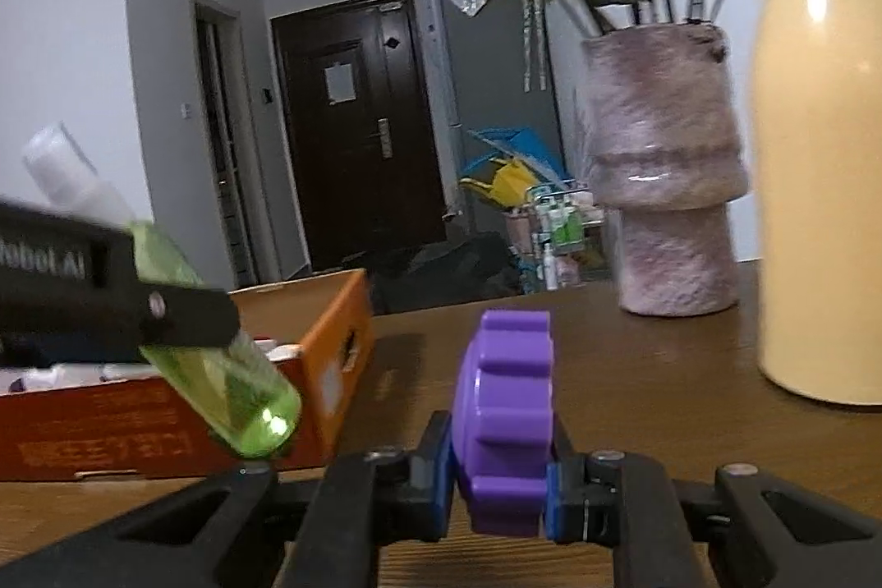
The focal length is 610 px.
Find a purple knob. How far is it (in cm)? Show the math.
Pixel: (504, 380)
Opposite edges: (497, 534), (507, 311)
Size in pixels = sqrt((507 - 497)^2 + (534 - 311)^2) = 223 px
Physical size ≈ 4.5 cm
Distance = focal length * physical size / size in pixels = 610 * 4.5 / 223 = 12.3 cm
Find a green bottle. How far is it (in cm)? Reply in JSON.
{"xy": [231, 388], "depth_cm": 18.4}
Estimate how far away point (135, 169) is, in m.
2.468
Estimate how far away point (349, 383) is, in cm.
42.5
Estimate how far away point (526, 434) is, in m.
0.106
